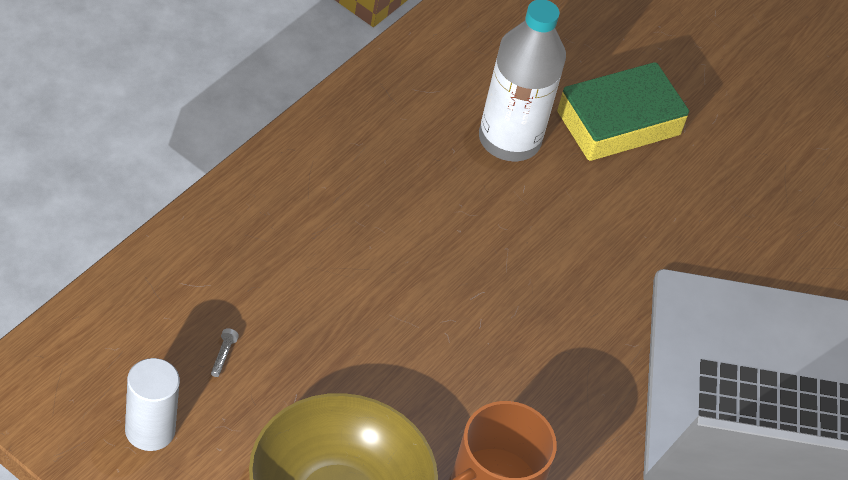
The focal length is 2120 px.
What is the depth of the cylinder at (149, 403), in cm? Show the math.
Real size ≈ 4.3 cm
Endpoints: (126, 403), (177, 405)
Size in pixels = √((177 - 126)² + (405 - 403)²) = 51 px
Distance = focal length · real size / size in pixels = 2120 · 4.3 / 51 = 178.7 cm
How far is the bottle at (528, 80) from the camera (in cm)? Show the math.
Real size ≈ 6.3 cm
Endpoints: (493, 72), (557, 88)
Size in pixels = √((557 - 493)² + (88 - 72)²) = 66 px
Distance = focal length · real size / size in pixels = 2120 · 6.3 / 66 = 202.4 cm
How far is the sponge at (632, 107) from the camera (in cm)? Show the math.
Real size ≈ 11.8 cm
Endpoints: (567, 126), (678, 94)
Size in pixels = √((678 - 567)² + (126 - 94)²) = 116 px
Distance = focal length · real size / size in pixels = 2120 · 11.8 / 116 = 215.7 cm
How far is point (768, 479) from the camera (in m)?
1.81
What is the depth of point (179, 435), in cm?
186.6
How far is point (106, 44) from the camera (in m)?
3.10
